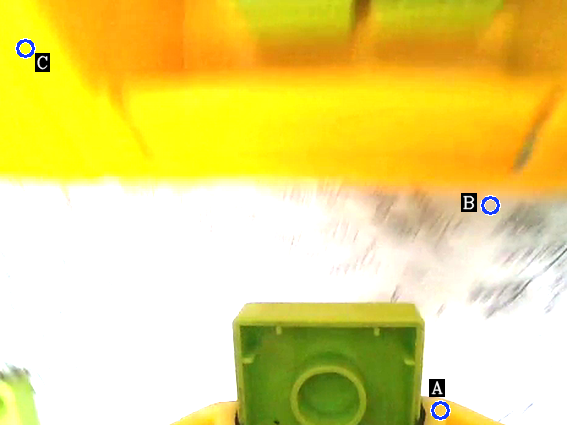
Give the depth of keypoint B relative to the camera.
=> approximately 0.139 m
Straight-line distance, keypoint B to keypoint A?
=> approximately 0.078 m
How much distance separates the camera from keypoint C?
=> approximately 0.098 m
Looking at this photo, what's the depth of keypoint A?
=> approximately 0.081 m
